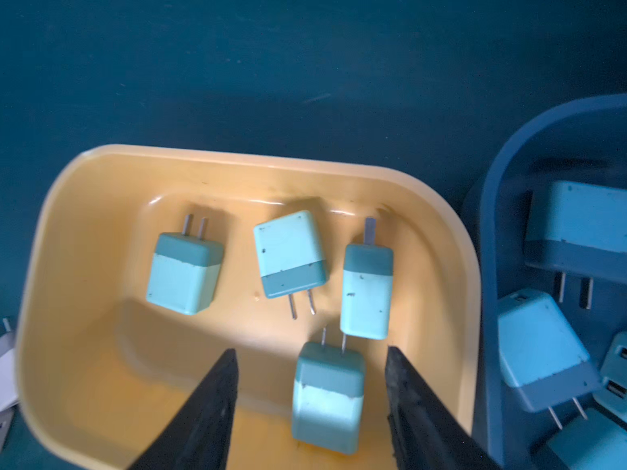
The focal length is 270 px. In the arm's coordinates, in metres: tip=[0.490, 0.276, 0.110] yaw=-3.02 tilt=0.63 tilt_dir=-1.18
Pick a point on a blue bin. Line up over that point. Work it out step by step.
Blue bin: at (619, 140)
Going straight down, the gripper lands at: (339, 316)
Offset right in the image ~ 0.149 m
Offset up in the image ~ 0.095 m
Image right, in the arm's axes = (cos(yaw), sin(yaw)) = (cos(-3.02), sin(-3.02)) = (-0.993, -0.121)
Image up, in the arm's axes = (-sin(yaw), cos(yaw)) = (0.121, -0.993)
Move = offset right * image right + offset up * image up = 0.149 * (-0.993, -0.121) + 0.095 * (0.121, -0.993) = (-0.136, -0.112) m
New position = tip + move = (0.490, 0.276) + (-0.136, -0.112) = (0.354, 0.164) m
Length of the move = sqrt((-0.136)**2 + (-0.112)**2) = 0.176 m
Lined up before the move (within 0.02 m)? 0.176 >= 0.02, so no
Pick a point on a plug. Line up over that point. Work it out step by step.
Plug: at (186, 257)
Going straight down, the gripper lands at: (339, 316)
Offset right in the image ~ -0.100 m
Offset up in the image ~ 0.036 m
Image right, in the arm's axes = (cos(yaw), sin(yaw)) = (cos(-3.02), sin(-3.02)) = (-0.993, -0.121)
Image up, in the arm's axes = (-sin(yaw), cos(yaw)) = (0.121, -0.993)
Move = offset right * image right + offset up * image up = -0.100 * (-0.993, -0.121) + 0.036 * (0.121, -0.993) = (0.104, -0.024) m
New position = tip + move = (0.490, 0.276) + (0.104, -0.024) = (0.594, 0.252) m
Length of the move = sqrt(0.104**2 + (-0.024)**2) = 0.107 m
Lined up before the move (within 0.02 m)? 0.107 >= 0.02, so no
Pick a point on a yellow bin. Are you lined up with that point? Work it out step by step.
Yellow bin: at (114, 358)
Going straight down, the gripper lands at: (339, 316)
Offset right in the image ~ -0.166 m
Offset up in the image ~ -0.033 m
Image right, in the arm's axes = (cos(yaw), sin(yaw)) = (cos(-3.02), sin(-3.02)) = (-0.993, -0.121)
Image up, in the arm's axes = (-sin(yaw), cos(yaw)) = (0.121, -0.993)
Move = offset right * image right + offset up * image up = -0.166 * (-0.993, -0.121) + (-0.033) * (0.121, -0.993) = (0.161, 0.053) m
New position = tip + move = (0.490, 0.276) + (0.161, 0.053) = (0.651, 0.329) m
Length of the move = sqrt(0.161**2 + 0.053**2) = 0.169 m
Lined up (within 0.02 m)? 0.169 >= 0.02, so no
